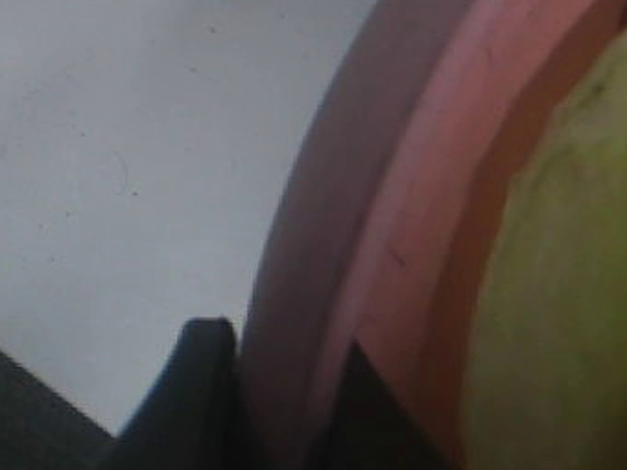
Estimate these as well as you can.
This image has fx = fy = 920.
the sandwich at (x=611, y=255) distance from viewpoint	0.127 meters
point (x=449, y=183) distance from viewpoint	0.131 meters
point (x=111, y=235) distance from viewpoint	0.287 meters
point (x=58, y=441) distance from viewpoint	1.312 meters
